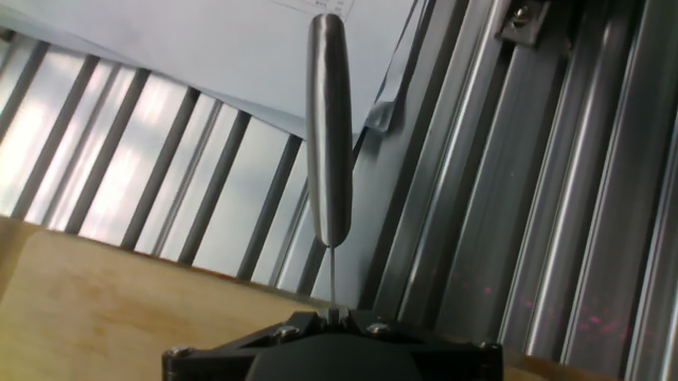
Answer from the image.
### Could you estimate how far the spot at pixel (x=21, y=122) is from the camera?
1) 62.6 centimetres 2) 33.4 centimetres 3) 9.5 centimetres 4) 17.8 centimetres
2

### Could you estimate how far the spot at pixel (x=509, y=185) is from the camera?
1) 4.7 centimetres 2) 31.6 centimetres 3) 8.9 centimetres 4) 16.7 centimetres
2

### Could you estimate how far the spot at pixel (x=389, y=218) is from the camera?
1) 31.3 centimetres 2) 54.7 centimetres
1

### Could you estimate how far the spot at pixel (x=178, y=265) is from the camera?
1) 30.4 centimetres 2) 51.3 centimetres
1

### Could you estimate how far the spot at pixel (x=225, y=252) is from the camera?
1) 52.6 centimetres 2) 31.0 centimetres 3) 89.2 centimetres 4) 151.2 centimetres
2

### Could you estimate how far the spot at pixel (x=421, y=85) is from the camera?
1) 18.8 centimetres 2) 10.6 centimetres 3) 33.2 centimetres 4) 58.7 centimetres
3

